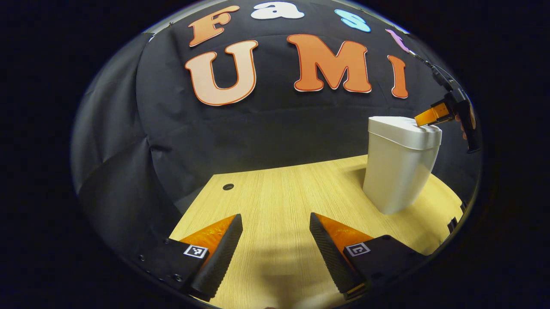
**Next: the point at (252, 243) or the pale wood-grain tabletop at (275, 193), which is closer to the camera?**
the point at (252, 243)

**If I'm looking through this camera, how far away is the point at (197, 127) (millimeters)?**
544 mm

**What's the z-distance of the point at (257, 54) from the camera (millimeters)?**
387 mm

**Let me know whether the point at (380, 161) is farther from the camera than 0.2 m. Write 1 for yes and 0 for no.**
1

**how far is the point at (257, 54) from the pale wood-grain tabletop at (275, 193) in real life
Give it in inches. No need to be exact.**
25 in

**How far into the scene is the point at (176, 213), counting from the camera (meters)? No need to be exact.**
0.53 m

